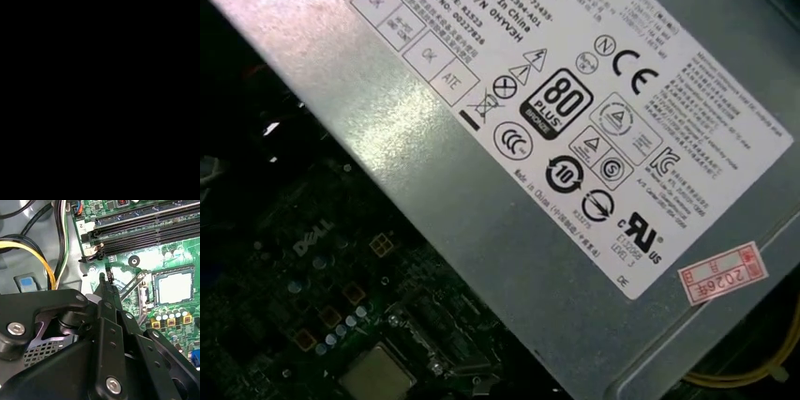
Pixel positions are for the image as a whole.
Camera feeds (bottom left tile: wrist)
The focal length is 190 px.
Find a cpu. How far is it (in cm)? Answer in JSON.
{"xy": [173, 286], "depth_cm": 19.9}
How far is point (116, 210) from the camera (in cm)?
16.6
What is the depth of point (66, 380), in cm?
6.5
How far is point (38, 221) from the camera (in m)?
0.183
